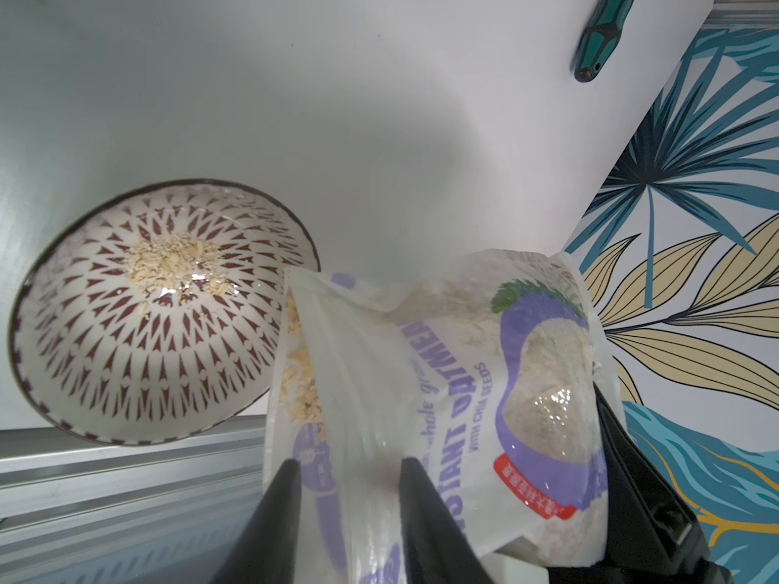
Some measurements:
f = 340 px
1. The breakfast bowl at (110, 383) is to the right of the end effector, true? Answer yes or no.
no
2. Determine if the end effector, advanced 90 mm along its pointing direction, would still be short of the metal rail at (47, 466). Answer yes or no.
no
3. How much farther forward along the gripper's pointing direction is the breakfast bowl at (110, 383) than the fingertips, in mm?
49
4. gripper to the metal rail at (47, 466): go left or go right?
left
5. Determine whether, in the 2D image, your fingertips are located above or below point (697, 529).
above
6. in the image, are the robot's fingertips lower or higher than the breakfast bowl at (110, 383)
lower
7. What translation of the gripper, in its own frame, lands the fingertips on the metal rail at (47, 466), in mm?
left by 165, down by 81 and forward by 60
